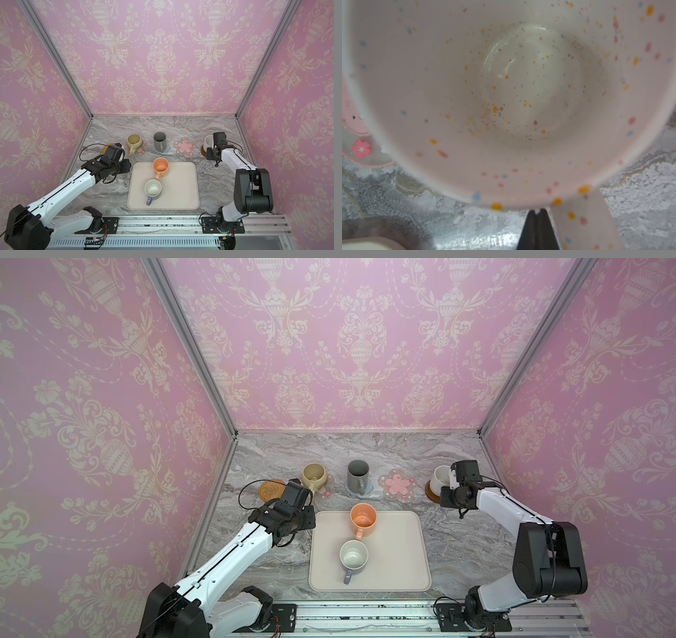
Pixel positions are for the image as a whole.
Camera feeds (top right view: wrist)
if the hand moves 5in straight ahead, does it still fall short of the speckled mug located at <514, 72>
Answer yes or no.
no
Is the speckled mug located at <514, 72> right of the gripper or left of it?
left
